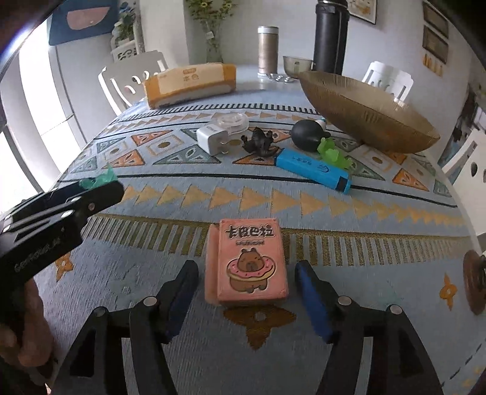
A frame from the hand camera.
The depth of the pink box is 0.106 m.
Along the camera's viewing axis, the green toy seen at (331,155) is 0.172 m out.
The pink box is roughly 0.048 m across.
